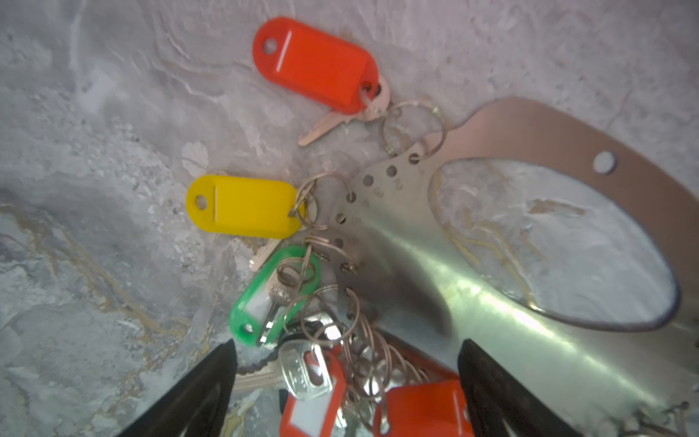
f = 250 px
Scanning this photo from bottom to top, which of the green tag @ (255, 300) or the orange-red tag @ (316, 64) do you reach last? Answer: The orange-red tag
If the photo is revealed on screen with a downward wipe, which of the orange-red tag @ (316, 64) or the yellow tag @ (246, 206) shows up first? Answer: The orange-red tag
